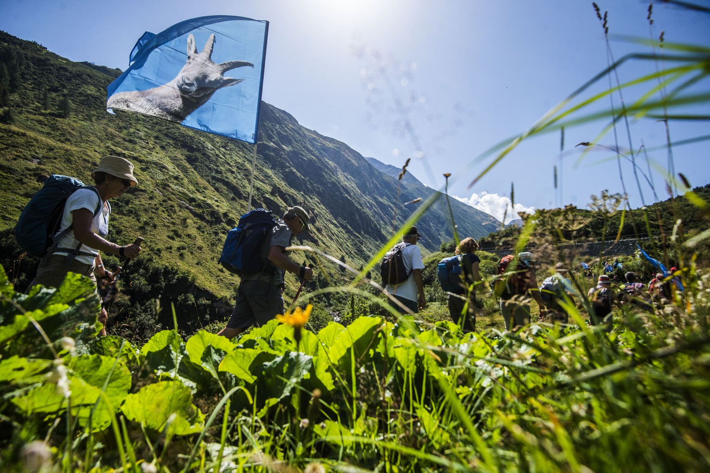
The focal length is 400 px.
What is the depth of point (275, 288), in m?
3.252
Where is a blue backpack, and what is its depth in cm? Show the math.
Pixel: (47, 214)
Endpoints: (24, 250), (72, 177)
Span in pixels = √((72 - 24)² + (250 - 177)²) = 87 px
True span ≈ 52.3 cm
Depth = focal length · true span / span in pixels = 400 · 52.3 / 87 = 240.5 cm
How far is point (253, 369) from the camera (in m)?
1.235
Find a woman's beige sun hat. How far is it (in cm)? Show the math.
Pixel: (116, 168)
Endpoints: (99, 162), (137, 179)
Span in pixels = √((137 - 99)² + (179 - 162)²) = 42 px
True span ≈ 27.8 cm
Depth = focal length · true span / span in pixels = 400 · 27.8 / 42 = 264.8 cm
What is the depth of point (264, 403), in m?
1.210
